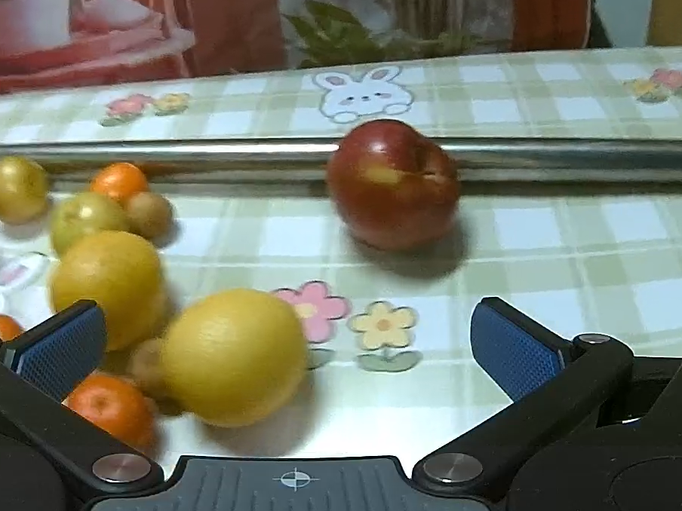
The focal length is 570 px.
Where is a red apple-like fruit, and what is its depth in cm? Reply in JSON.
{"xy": [391, 183], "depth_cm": 25.8}
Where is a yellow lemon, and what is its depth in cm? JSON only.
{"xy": [232, 353], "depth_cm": 20.1}
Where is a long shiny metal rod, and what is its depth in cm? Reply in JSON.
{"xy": [237, 159], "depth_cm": 34.5}
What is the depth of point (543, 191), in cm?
31.0
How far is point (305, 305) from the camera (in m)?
0.276
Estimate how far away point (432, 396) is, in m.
0.222
